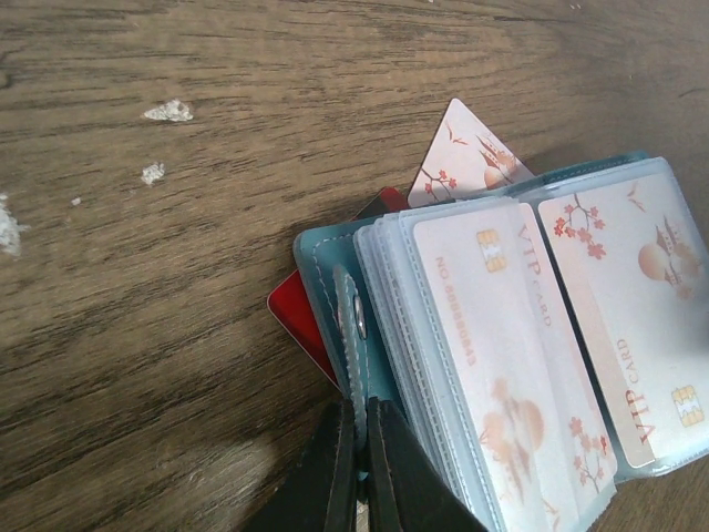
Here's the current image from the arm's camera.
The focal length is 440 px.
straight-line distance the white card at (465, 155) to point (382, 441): 107 mm
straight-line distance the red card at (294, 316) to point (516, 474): 64 mm
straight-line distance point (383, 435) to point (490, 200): 76 mm
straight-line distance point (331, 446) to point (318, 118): 86 mm
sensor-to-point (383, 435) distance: 75 mm
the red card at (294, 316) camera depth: 100 mm
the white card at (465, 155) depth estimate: 149 mm
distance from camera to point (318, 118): 119 mm
